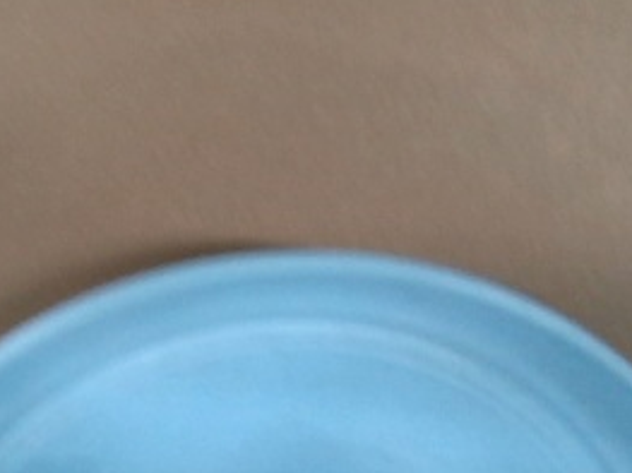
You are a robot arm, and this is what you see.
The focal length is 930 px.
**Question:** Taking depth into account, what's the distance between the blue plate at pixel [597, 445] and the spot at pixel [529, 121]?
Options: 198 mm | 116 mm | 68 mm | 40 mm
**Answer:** 68 mm

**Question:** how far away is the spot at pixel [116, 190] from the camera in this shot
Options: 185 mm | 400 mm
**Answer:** 185 mm

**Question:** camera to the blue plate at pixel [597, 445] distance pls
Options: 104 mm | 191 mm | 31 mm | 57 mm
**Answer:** 191 mm

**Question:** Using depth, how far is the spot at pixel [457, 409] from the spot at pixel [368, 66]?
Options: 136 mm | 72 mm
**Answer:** 72 mm

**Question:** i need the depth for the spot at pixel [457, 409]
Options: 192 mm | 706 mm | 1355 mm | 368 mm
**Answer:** 192 mm

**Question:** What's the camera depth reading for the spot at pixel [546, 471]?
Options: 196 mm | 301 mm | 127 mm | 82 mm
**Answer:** 196 mm

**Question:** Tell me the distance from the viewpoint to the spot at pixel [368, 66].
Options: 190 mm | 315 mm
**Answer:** 190 mm

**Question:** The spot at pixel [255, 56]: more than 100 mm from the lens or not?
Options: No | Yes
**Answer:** Yes

